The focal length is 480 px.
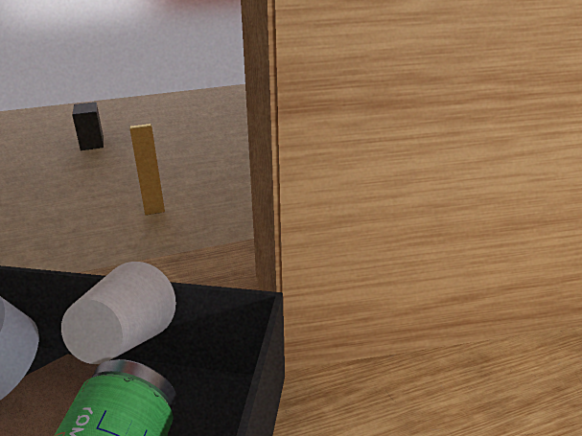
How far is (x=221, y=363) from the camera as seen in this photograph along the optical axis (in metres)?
0.545

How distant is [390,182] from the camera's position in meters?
0.464

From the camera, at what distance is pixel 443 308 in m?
0.560

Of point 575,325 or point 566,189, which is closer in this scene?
point 566,189

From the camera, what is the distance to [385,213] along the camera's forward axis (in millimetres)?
480

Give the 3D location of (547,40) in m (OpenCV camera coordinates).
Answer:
(0.225, -0.156, 0.428)

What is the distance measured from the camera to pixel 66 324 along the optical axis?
0.412m

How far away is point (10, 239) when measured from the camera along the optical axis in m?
2.191

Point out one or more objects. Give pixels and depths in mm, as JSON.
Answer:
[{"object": "jar", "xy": [108, 434], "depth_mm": 350}, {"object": "cup", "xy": [119, 312], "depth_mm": 409}]

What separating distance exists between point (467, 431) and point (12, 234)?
7.604 feet

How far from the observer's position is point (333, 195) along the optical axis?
45.8 centimetres

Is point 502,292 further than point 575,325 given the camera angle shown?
No

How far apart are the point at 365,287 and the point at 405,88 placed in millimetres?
215

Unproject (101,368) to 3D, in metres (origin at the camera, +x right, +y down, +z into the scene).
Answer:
(-0.164, 0.130, 0.403)

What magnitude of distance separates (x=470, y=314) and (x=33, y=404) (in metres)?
0.475

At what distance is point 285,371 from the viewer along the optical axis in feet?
1.822

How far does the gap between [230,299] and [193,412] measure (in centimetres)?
12.7
